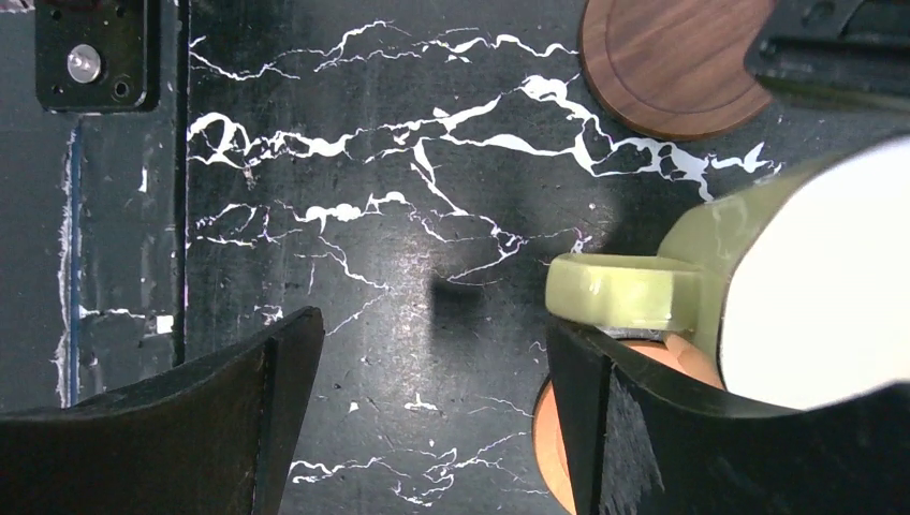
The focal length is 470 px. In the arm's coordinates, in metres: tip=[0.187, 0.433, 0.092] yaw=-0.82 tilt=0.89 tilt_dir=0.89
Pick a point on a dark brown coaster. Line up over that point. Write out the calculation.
Dark brown coaster: pixel (664, 47)
Where the gripper would land: (465, 300)
Gap right in the picture ≈ 0.088 m
Gap up in the picture ≈ 0.109 m
Picture right, in the arm's axes = (cos(yaw), sin(yaw)) = (cos(-0.82), sin(-0.82)) = (0.682, -0.731)
Picture up, in the arm's axes = (-sin(yaw), cos(yaw)) = (0.731, 0.682)
Move = gap right · picture right + gap up · picture up = 0.088 · (0.682, -0.731) + 0.109 · (0.731, 0.682) = (0.140, 0.010) m
Target = tip + move = (0.187, 0.433) + (0.140, 0.010) = (0.327, 0.443) m
Length of the move = √(0.140² + 0.010²) = 0.140 m
Already lined up (within 0.02 m)? 0.140 ≥ 0.02, so no
